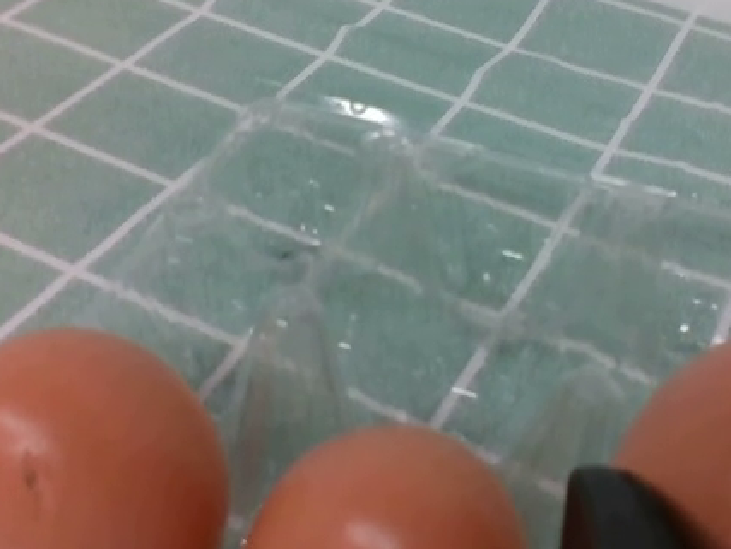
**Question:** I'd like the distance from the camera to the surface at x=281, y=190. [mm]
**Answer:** 279 millimetres

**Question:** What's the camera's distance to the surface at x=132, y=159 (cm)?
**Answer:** 28.2 centimetres

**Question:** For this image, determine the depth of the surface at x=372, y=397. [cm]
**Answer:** 23.3 centimetres

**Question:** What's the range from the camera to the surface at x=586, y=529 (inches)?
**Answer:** 4.1 inches

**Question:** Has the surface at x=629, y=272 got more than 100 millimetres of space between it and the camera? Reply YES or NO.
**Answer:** YES

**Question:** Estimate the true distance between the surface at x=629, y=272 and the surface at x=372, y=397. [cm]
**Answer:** 8.1 centimetres

